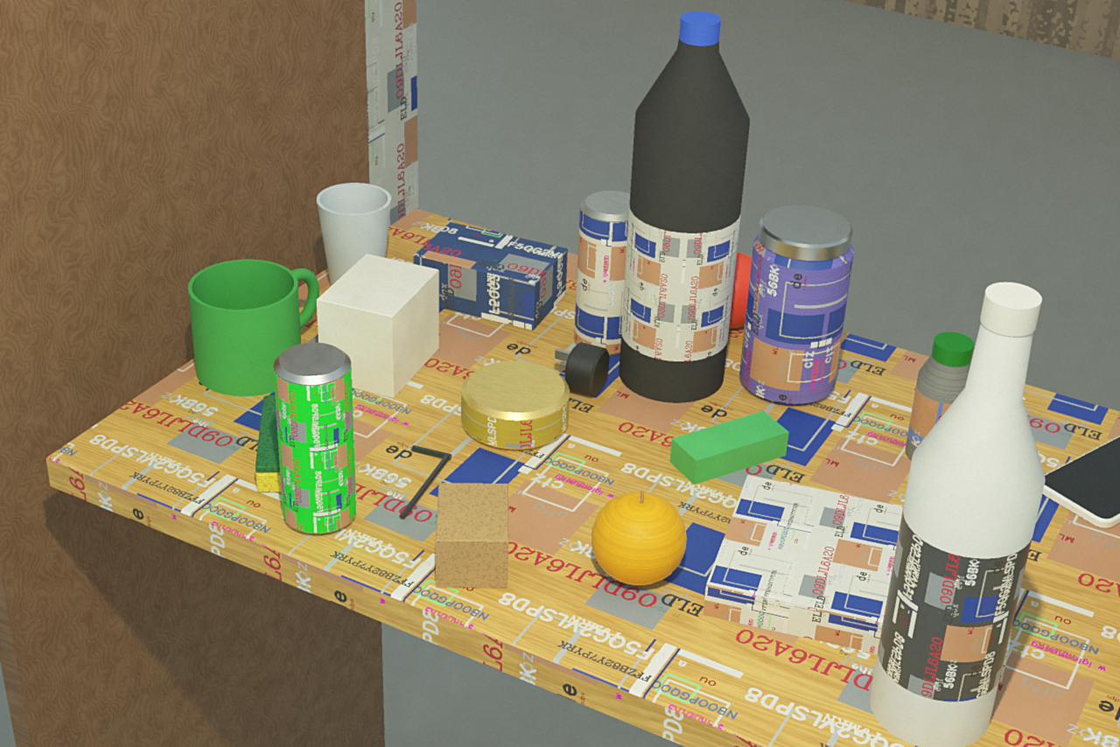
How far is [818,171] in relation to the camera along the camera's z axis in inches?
142.96

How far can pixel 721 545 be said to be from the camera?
1.160m

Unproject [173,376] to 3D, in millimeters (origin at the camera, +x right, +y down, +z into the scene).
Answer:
(-317, 3, 1369)

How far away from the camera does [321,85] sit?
155.7cm

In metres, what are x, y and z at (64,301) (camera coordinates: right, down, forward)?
(-0.395, -0.057, 1.328)

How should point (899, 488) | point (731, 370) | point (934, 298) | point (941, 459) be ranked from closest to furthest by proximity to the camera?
point (941, 459) < point (899, 488) < point (731, 370) < point (934, 298)

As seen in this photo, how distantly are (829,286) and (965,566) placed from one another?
389mm

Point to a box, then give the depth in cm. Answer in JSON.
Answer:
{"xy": [382, 321], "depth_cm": 131.8}

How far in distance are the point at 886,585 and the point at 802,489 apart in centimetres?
11.7

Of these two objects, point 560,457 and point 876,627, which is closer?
point 876,627

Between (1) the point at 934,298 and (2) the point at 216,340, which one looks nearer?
(2) the point at 216,340

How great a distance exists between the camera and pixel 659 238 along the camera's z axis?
1.289 metres

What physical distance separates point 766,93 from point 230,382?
2.849 meters

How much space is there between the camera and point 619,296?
4.551 ft

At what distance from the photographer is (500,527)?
3.747 ft

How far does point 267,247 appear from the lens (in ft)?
5.098

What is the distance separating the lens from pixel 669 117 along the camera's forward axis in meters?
1.243

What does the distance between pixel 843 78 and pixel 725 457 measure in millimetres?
2996
